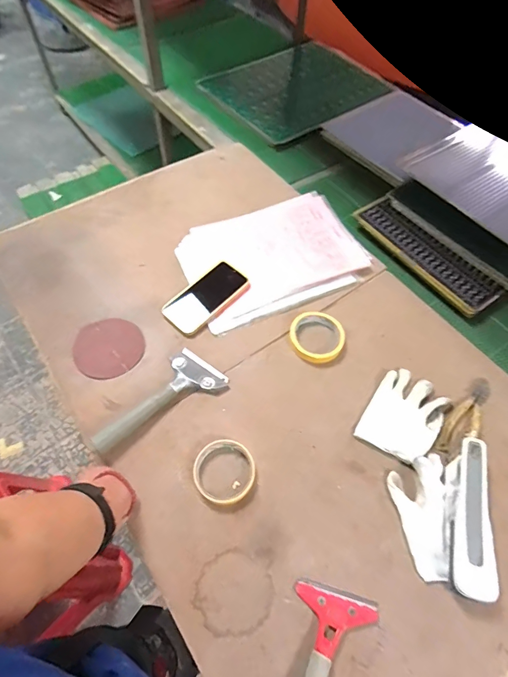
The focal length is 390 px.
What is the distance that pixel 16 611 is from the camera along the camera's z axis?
0.27m

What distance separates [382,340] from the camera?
2.264 feet

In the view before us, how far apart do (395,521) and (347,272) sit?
45.2 centimetres

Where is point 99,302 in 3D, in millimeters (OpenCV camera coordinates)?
(-282, -65, 709)

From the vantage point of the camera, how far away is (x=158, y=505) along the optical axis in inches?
21.25

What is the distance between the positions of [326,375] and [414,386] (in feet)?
0.48

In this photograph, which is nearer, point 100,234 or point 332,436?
point 332,436

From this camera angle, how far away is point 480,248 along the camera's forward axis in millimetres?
835

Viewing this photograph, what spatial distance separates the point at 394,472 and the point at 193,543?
0.984 feet

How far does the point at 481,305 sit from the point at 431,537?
1.479 feet

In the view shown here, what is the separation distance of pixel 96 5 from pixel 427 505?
2104 millimetres

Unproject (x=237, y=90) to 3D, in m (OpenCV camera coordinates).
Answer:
(-0.051, -0.775, 1.207)

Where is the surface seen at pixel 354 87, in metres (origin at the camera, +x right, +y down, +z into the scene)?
(0.322, -0.808, 1.246)

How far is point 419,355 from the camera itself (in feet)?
2.21

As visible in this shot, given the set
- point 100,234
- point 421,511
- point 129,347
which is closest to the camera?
point 421,511

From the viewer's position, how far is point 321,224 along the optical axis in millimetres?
830

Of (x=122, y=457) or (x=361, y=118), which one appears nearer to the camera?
(x=122, y=457)

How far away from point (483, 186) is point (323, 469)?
0.77 m

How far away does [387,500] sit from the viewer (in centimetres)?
54.6

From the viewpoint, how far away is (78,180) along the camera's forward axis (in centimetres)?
200.7

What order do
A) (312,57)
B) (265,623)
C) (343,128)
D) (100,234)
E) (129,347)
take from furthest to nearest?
(312,57) → (343,128) → (100,234) → (129,347) → (265,623)

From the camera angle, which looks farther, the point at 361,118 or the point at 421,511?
the point at 361,118

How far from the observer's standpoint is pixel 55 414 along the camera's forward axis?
1420 millimetres
